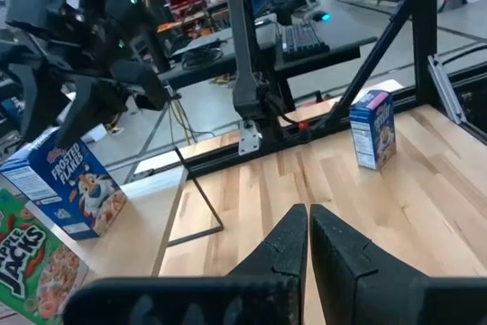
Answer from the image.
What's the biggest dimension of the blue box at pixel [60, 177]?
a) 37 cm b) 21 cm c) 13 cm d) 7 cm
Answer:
c
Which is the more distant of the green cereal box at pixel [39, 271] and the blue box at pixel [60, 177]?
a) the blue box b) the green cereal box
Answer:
a
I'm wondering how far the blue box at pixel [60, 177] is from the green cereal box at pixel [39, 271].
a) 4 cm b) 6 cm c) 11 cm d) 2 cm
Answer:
c
